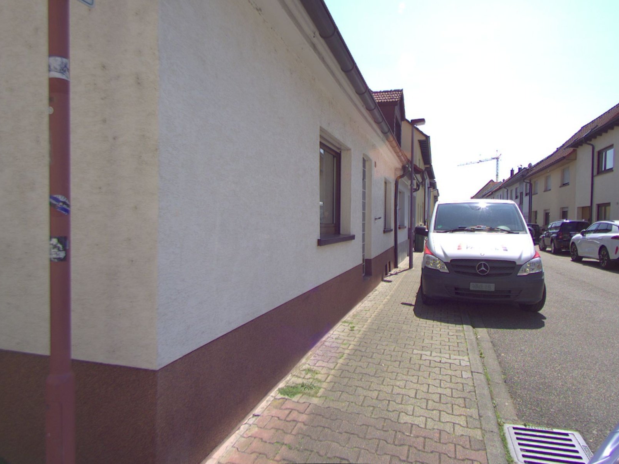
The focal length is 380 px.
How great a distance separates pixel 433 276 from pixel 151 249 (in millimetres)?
4884

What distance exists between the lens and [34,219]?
228cm

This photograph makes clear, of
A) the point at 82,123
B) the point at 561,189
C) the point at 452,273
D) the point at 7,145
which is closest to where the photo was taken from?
the point at 82,123

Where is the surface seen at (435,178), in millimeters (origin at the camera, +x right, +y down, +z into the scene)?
(13878, -5630, 41571)

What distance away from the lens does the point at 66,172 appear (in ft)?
5.99

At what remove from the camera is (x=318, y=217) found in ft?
17.0

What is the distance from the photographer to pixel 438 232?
21.7ft

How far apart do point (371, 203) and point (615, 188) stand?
17856mm

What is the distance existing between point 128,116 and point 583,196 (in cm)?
2747

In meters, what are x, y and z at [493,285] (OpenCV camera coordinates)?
(2.77, 0.77, 5.64)

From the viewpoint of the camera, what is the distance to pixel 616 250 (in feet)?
38.1

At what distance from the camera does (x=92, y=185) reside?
7.10ft

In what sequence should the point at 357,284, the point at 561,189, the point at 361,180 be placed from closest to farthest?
the point at 357,284 < the point at 361,180 < the point at 561,189

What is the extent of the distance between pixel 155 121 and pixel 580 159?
2840 centimetres

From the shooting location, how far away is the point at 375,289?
7893 mm

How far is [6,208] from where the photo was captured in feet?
7.65

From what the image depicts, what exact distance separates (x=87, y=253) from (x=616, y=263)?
14.7 m

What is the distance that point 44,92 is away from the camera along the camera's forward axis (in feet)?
7.35

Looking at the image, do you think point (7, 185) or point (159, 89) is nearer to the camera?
point (159, 89)

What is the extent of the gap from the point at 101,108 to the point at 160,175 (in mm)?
505

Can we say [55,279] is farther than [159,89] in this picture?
Yes

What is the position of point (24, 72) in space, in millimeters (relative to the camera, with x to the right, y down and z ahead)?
(-1624, -882, 2273)
